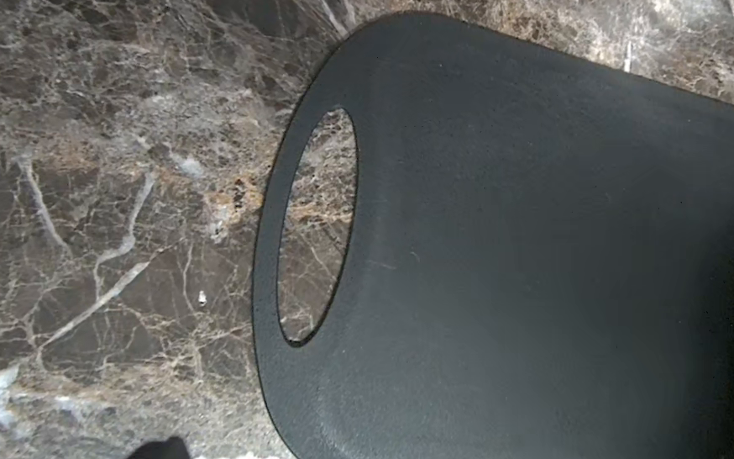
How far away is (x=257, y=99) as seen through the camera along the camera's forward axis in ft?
0.86

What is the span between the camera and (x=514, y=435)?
11.14 inches

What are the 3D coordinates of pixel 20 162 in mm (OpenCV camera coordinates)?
(-133, -27, 248)

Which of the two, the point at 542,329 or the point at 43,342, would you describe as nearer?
the point at 43,342

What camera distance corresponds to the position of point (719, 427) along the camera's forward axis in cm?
30.4

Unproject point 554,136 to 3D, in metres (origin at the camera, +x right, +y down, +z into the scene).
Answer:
(0.100, -0.046, 0.285)

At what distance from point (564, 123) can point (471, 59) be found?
0.198 ft

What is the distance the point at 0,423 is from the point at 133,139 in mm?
109

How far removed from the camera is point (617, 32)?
0.955ft

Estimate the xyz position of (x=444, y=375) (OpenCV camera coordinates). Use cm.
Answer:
(3.9, 6.3, 27.7)

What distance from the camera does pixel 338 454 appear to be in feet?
0.88

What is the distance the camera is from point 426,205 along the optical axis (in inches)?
10.80

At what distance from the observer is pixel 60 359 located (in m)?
0.25

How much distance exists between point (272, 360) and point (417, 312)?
6.6 centimetres

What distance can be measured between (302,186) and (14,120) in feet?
0.37

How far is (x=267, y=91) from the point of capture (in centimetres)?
26.2

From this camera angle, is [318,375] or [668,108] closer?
[318,375]

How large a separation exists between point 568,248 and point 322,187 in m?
0.13

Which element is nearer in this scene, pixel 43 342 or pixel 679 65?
pixel 43 342

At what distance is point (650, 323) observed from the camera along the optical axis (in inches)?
11.65

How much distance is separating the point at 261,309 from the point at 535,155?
149mm
